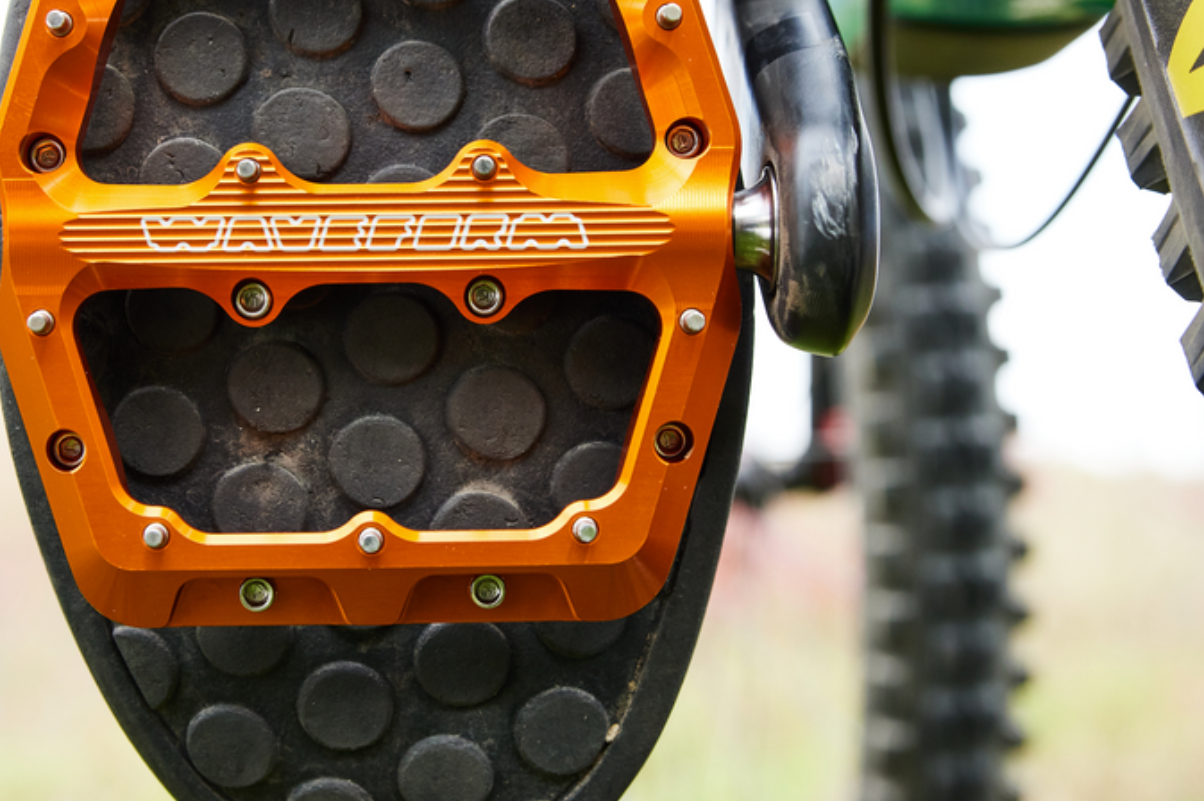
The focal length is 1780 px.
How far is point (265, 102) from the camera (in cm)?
27.5
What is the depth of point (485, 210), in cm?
25.7
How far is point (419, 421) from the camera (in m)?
0.275
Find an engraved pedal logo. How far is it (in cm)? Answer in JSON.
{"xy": [365, 233], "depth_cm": 25.7}
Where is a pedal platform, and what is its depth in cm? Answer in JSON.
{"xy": [364, 229], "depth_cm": 25.7}
